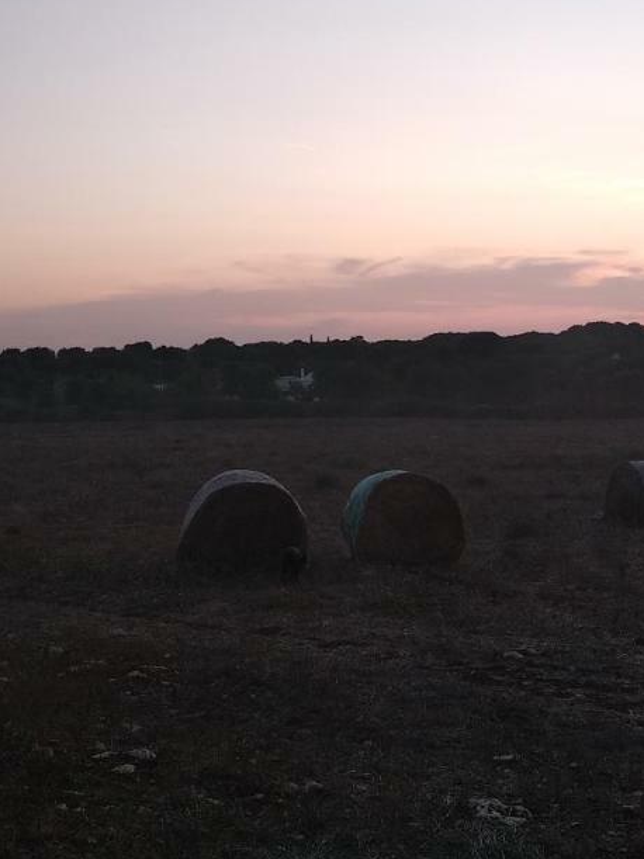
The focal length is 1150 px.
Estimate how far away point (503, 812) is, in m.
6.297
